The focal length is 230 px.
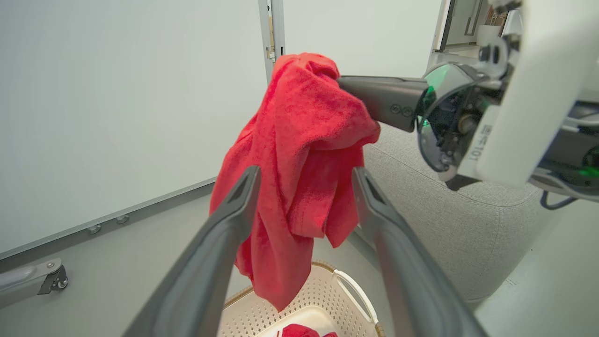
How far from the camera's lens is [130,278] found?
25.91 inches

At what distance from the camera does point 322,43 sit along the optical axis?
0.91 m

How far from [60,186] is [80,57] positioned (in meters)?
0.38

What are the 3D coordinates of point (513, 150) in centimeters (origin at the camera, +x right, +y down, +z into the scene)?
(9.2, -1.2, 9.5)

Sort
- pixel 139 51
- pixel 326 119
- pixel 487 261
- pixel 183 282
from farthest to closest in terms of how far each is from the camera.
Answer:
pixel 139 51
pixel 487 261
pixel 326 119
pixel 183 282

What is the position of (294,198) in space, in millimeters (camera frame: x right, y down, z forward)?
(-4, 12, 139)

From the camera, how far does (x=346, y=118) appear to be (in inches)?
4.66

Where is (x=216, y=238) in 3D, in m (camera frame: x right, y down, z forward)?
(-0.027, 0.020, 0.074)

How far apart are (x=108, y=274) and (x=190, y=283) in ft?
2.82

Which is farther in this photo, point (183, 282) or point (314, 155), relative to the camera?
point (314, 155)

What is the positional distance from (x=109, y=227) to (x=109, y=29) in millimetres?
661

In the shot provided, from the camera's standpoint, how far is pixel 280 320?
1.778 ft

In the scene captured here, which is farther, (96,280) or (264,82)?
(264,82)

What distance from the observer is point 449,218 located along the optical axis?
41.3cm

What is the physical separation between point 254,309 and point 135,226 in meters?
0.62

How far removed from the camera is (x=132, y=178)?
29.55 inches

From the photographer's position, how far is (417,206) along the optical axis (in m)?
0.45

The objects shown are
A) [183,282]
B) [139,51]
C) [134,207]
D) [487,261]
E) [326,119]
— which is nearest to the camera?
[183,282]

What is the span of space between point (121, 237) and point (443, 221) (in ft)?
3.21

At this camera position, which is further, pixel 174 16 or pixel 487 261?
pixel 174 16

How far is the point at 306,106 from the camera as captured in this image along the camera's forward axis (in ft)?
0.39

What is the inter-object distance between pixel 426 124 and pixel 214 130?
813 mm

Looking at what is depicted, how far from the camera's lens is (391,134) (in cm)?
54.4
